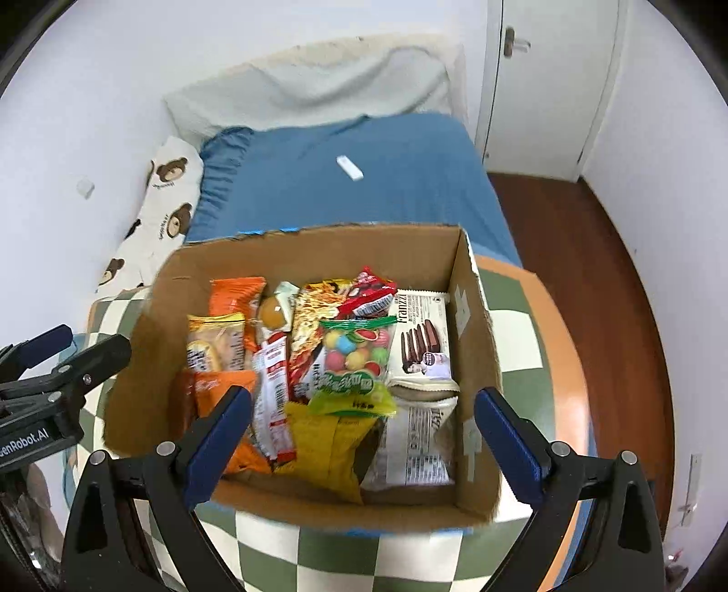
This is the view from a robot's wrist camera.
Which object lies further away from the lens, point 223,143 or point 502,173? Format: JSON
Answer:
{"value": "point 502,173"}
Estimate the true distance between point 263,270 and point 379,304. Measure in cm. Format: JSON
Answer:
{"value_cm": 14.9}
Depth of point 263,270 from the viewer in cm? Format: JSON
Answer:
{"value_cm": 31.2}
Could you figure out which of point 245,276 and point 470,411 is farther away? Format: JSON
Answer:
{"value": "point 245,276"}
